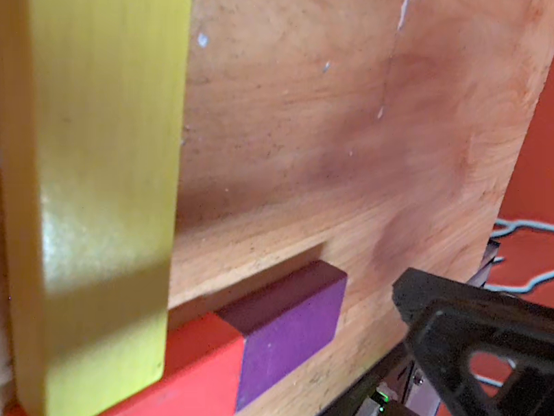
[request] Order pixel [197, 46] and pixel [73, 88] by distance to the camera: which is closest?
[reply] pixel [73, 88]
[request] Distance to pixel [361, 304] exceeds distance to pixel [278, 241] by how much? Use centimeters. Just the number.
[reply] 8.4
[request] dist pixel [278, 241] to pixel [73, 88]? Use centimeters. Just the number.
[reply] 9.6
